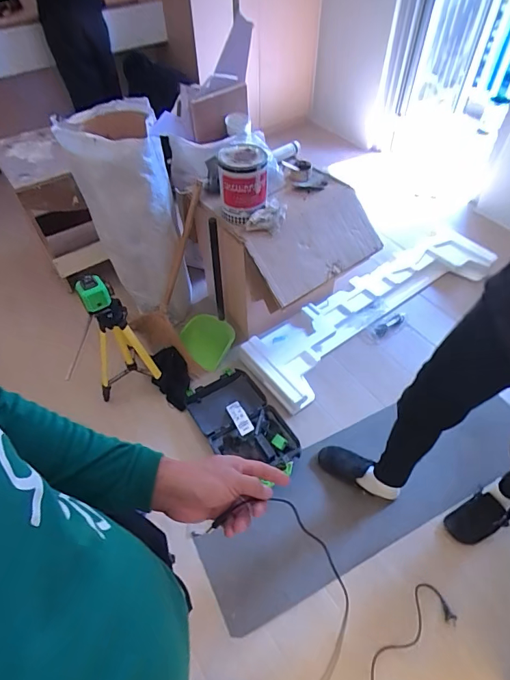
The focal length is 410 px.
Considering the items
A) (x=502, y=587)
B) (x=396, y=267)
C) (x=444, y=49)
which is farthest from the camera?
(x=444, y=49)

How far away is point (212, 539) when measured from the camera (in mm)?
1332

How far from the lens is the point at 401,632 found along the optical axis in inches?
46.38

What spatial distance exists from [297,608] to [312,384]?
30.88 inches

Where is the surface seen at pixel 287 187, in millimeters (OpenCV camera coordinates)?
(122, -570, 1546)

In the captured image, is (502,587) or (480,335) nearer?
(480,335)

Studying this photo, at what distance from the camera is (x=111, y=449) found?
1.529ft

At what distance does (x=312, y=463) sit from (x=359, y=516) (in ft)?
0.748

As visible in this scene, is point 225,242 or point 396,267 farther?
point 396,267

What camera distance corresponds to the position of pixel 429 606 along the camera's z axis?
48.02 inches

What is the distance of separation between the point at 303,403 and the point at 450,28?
202.1cm

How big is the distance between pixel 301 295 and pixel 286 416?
18.96 inches

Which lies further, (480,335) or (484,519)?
(484,519)

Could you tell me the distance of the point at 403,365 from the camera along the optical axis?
181.7 centimetres

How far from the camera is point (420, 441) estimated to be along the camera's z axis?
1.111m

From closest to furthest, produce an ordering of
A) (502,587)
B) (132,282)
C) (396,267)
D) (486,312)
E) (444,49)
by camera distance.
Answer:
(486,312) < (502,587) < (132,282) < (396,267) < (444,49)

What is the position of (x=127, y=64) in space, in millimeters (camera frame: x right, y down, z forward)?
(-704, -1520, 2279)

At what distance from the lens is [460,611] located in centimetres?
121.6

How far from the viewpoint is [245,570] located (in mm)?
1285

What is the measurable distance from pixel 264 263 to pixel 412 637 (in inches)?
47.17

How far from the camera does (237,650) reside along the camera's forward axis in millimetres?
1171

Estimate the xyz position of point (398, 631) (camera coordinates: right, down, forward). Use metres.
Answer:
(0.411, 0.833, 1.179)

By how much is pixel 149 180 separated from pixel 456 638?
1663 millimetres
